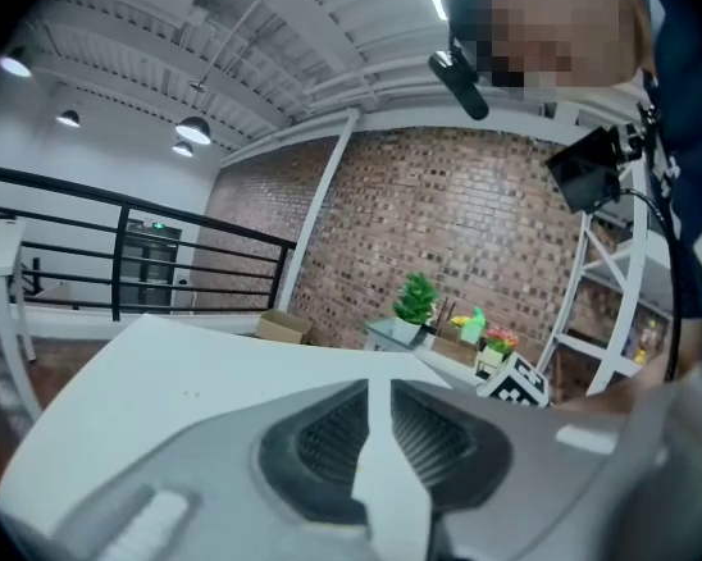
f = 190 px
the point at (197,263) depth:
426.4 cm.
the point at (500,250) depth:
98.3 cm.
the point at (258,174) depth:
283.9 cm.
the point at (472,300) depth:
106.1 cm.
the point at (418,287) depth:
64.9 cm.
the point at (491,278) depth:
100.4 cm.
